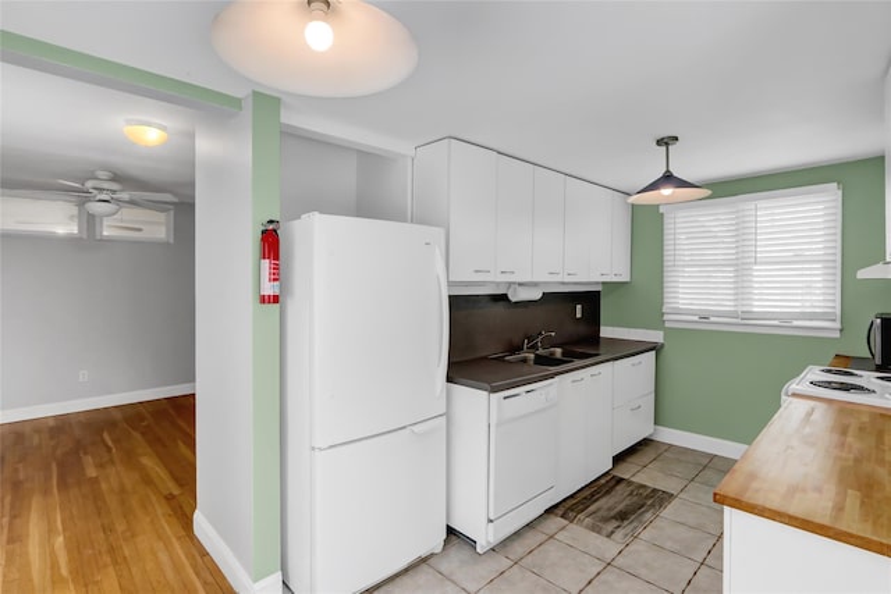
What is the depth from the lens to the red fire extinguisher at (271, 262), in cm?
197.9
